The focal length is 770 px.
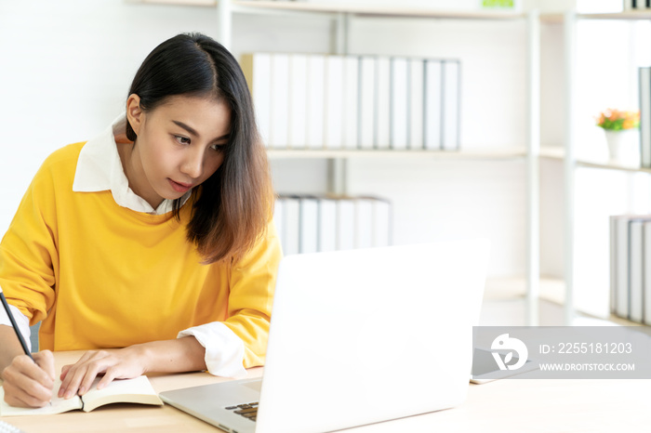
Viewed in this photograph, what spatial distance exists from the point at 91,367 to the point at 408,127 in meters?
1.64

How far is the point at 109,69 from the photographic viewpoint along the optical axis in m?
2.50

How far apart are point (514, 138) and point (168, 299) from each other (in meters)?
1.83

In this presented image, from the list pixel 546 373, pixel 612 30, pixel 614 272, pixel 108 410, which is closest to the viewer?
pixel 108 410

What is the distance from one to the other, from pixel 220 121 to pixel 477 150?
147cm

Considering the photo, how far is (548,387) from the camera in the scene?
1.22m

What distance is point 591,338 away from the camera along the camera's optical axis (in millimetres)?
1569

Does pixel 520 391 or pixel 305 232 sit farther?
pixel 305 232

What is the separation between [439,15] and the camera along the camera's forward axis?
2.57 metres

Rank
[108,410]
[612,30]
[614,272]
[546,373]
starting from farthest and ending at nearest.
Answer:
[612,30], [614,272], [546,373], [108,410]

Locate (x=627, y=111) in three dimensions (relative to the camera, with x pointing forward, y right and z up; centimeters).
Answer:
(236, 92, 32)

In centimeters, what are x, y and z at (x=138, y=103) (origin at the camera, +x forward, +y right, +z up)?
(140, -34, 20)

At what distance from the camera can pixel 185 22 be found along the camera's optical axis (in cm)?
256

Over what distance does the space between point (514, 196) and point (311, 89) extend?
0.95m

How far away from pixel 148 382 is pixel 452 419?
441 mm

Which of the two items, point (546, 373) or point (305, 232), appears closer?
point (546, 373)

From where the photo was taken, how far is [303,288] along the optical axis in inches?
35.5

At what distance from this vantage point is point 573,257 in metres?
2.47

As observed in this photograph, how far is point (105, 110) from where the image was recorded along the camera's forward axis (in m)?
2.50

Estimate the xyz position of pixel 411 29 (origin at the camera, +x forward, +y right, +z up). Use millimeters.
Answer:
(2783, 310, 675)

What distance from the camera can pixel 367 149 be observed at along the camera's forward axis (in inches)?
99.1

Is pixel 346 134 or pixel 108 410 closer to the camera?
pixel 108 410

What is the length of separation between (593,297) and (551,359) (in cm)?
148
